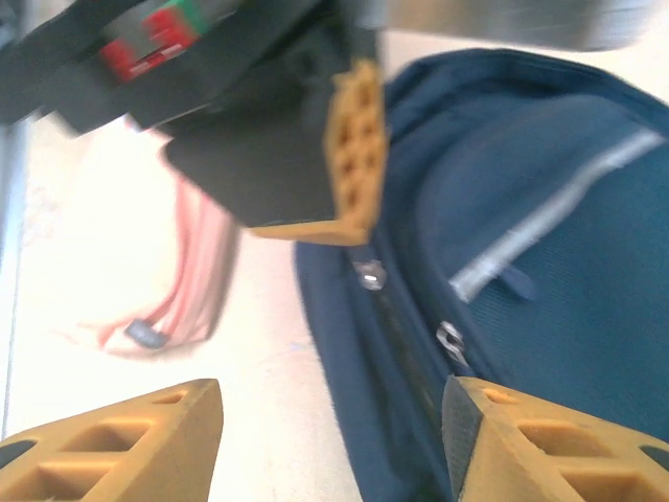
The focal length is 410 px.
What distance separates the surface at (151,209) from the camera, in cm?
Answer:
29.2 cm
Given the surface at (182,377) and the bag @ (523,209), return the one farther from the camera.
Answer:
the surface at (182,377)
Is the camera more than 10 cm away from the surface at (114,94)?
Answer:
no
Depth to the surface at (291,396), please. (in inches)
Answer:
10.2 in
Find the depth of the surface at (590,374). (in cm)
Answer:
20.1 cm
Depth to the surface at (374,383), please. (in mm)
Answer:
205 mm
